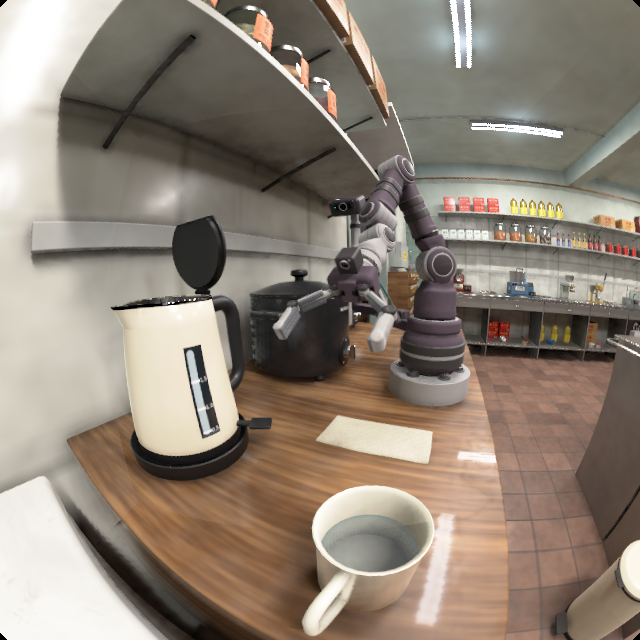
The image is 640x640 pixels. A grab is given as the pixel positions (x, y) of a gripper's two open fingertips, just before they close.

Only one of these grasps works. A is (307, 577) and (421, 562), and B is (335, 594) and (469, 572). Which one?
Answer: A

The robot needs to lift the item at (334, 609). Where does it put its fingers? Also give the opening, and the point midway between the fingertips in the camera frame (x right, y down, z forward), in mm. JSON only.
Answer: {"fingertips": [[304, 562], [433, 555]], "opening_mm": 90, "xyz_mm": [34, 164, 127]}

